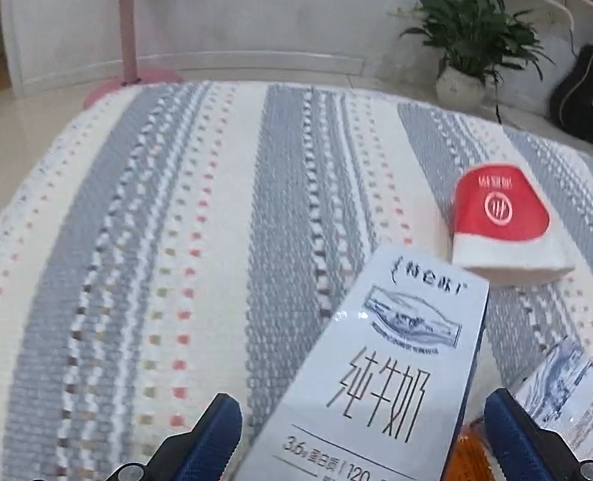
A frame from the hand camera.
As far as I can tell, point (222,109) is 287 mm from the camera.
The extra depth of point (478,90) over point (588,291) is 986 mm.
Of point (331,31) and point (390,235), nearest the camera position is point (390,235).
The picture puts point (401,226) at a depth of 225 mm.
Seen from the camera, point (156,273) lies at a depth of 183 mm.
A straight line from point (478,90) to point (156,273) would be 1368 mm long.
